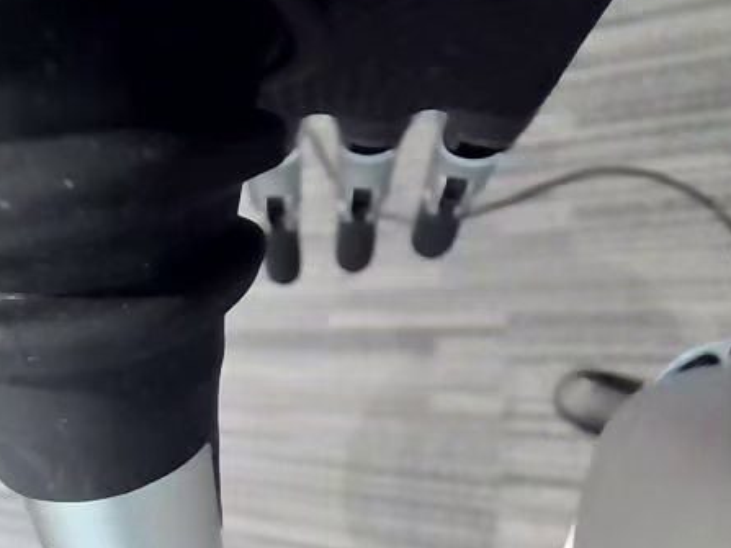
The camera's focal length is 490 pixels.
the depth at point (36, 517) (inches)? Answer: 2.5 inches
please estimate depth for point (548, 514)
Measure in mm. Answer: 541 millimeters
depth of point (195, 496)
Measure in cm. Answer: 7.6 centimeters
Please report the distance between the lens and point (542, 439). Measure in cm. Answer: 56.0 centimeters
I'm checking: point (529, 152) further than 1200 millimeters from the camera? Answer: no
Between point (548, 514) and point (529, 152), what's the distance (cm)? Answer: 42.2 centimeters
